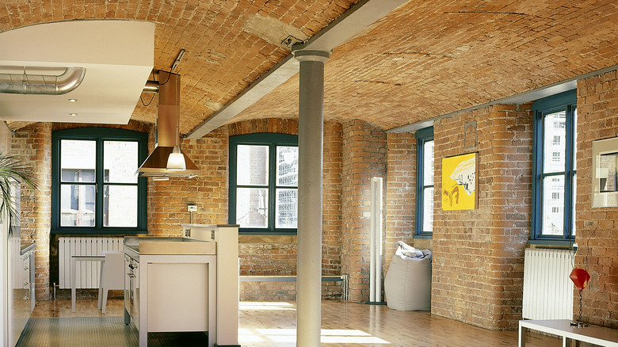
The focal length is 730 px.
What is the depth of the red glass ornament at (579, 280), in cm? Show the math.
Edge pixels: (572, 268), (587, 285)
Physical size ≈ 20.5 cm
Apparent size = sqrt((587 - 572)^2 + (285 - 268)^2) = 23 px
Distance = focal length * physical size / apparent size = 730 * 20.5 / 23 = 650.7 cm
